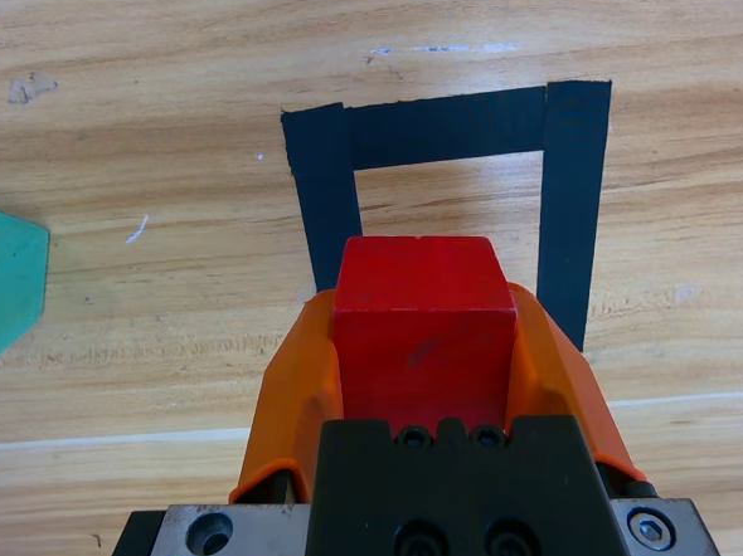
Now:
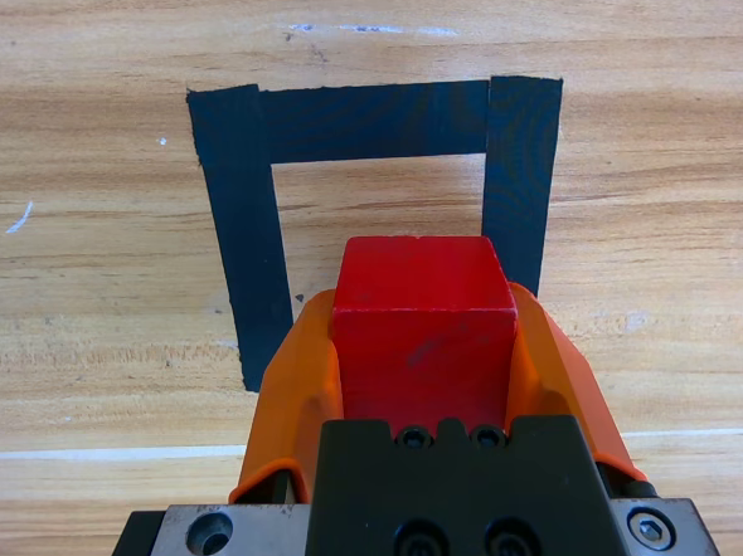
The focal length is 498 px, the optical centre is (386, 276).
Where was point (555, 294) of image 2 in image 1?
[608, 272]
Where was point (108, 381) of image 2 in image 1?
[209, 369]
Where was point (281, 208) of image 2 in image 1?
[362, 208]
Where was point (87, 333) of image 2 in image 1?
[192, 328]
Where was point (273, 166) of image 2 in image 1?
[355, 172]
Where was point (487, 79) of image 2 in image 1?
[544, 85]
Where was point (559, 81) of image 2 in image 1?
[608, 82]
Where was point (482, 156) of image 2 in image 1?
[540, 153]
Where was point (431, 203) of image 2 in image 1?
[495, 196]
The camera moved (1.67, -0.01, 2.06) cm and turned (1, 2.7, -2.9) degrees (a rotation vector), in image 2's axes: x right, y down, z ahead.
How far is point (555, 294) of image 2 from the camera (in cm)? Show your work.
Same point in image 1: (608, 272)
Lens distortion: small
With the camera's turn undone = (608, 272) rotated by (-1, -2.7, 2.9) degrees = (580, 291)
Parallax in x = 580 - 555 = 25 px
Pixels from centre = 580 - 386 = 194 px
Depth = (focal length * move right - pixels from centre * move ahead) / parallax = (498 * 1.67 - 194 * 2.06) / 25 = (831.66 - 399.64) / 25 = 432.02 / 25 = 17.3 cm
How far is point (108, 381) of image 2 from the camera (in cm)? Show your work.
Same point in image 1: (209, 369)
Lens distortion: small
With the camera's turn undone = (209, 369) rotated by (-1, -2.7, 2.9) degrees = (177, 370)
Parallax in x = 177 - 108 = 69 px
Pixels from centre = 177 - 386 = -209 px
Depth = (focal length * move right - pixels from centre * move ahead) / parallax = (498 * 1.67 - (-209) * 2.06) / 69 = (831.66 - (-430.54)) / 69 = 1262.2 / 69 = 18.3 cm
